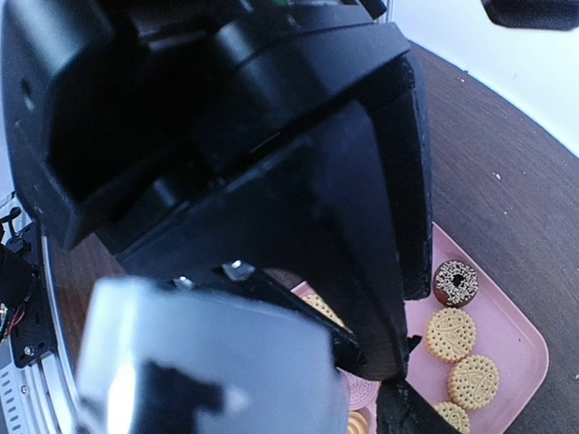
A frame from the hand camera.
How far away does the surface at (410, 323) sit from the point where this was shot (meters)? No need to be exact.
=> About 0.25m
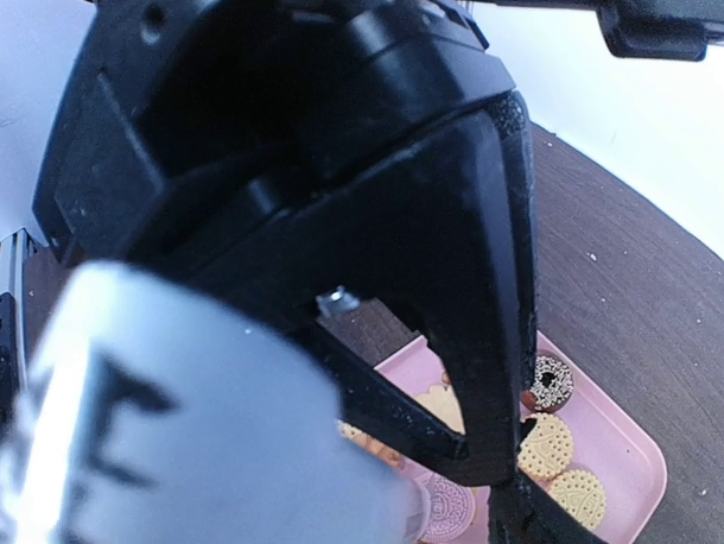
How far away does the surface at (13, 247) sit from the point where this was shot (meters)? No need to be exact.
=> About 0.37m
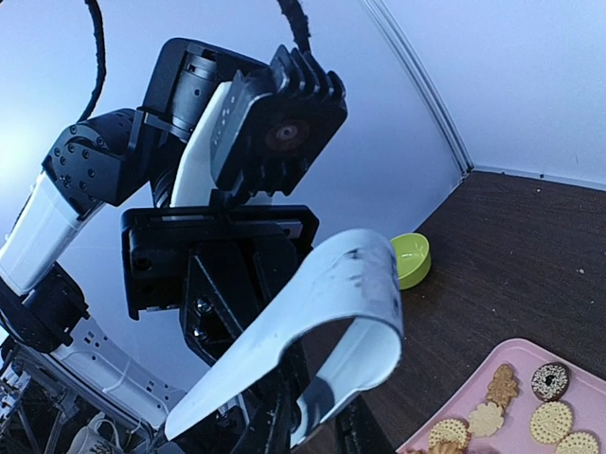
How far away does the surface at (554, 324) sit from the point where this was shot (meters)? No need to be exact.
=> About 0.31m
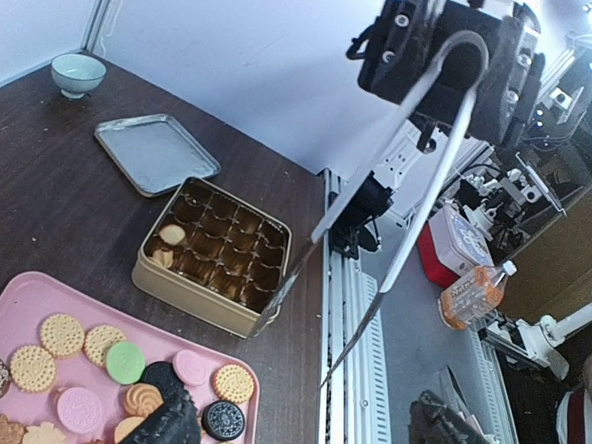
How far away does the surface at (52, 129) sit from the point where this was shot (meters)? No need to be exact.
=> About 0.44m
